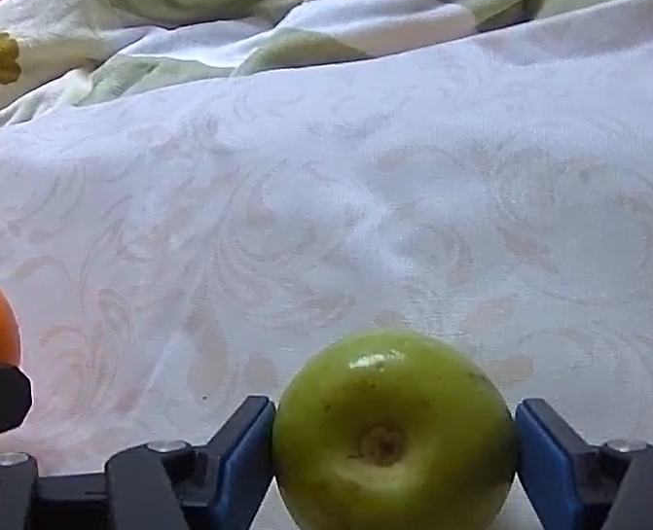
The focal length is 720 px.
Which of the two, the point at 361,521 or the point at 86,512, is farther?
the point at 361,521

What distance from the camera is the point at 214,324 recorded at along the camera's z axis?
0.719ft

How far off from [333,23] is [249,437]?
15.37 inches

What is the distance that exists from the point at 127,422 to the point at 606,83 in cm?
18.8

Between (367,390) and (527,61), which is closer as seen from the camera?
(367,390)

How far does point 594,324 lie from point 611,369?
14 millimetres

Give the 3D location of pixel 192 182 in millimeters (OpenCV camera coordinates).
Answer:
(-48, -29, 256)

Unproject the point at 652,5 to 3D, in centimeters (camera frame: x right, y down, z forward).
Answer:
(11.7, -9.4, 23.2)

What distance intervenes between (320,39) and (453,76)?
0.225m

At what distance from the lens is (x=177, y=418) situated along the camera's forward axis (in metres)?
0.205

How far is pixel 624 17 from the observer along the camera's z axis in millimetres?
238

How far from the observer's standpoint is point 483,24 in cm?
48.8

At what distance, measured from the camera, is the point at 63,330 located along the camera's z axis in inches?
9.40

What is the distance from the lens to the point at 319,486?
0.121 metres

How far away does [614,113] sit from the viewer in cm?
21.4

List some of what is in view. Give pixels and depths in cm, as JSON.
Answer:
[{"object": "green apple", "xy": [394, 448], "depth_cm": 12.0}]

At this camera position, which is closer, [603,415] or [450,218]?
[603,415]

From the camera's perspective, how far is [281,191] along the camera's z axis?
0.239m
